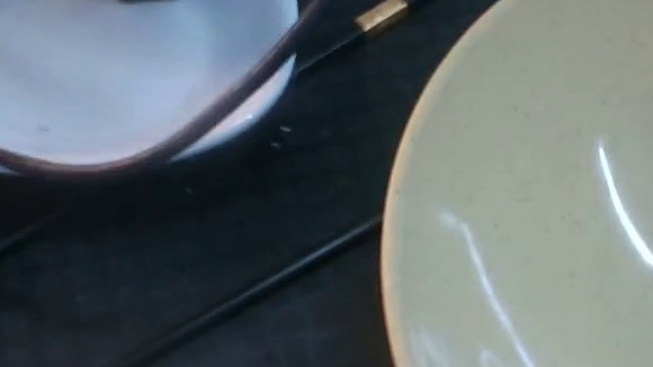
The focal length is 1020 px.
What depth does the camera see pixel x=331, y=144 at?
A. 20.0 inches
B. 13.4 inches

B. 13.4 inches

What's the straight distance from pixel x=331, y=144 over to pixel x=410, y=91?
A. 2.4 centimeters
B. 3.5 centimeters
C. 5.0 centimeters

B. 3.5 centimeters

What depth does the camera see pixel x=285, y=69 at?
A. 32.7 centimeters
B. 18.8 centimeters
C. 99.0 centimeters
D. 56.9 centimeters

A. 32.7 centimeters

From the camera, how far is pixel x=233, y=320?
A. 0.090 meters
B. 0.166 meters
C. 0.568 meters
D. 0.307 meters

D. 0.307 meters

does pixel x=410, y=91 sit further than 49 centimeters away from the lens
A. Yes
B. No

B. No

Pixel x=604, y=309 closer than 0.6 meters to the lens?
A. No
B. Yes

B. Yes

